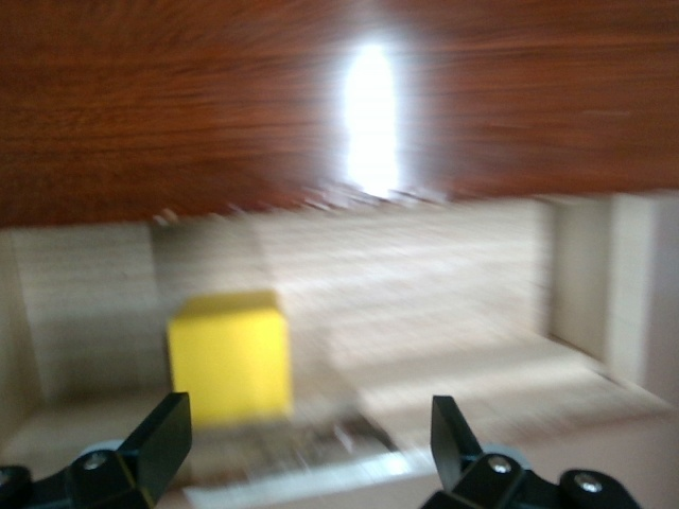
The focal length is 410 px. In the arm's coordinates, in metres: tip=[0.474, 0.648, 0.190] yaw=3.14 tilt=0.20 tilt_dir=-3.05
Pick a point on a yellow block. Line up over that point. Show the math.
Yellow block: pixel (231, 354)
Spot straight below the gripper: (296, 347)
Error right in the picture ≈ -0.034 m
Error up in the picture ≈ 0.008 m
Picture right, in the arm's axes = (cos(yaw), sin(yaw)) = (cos(3.14), sin(3.14)) = (-1.000, 0.002)
Picture up, in the arm's axes = (-sin(yaw), cos(yaw)) = (-0.002, -1.000)
Move = error right × picture right + error up × picture up = -0.034 × (-1.000, 0.002) + 0.008 × (-0.002, -1.000) = (0.034, -0.008) m
Goal = tip + move = (0.474, 0.648) + (0.034, -0.008) = (0.508, 0.640) m
Length of the move = √(0.034² + (-0.008)²) = 0.035 m
Lined up before moving (within 0.02 m)? 0.035 ≥ 0.02, so no
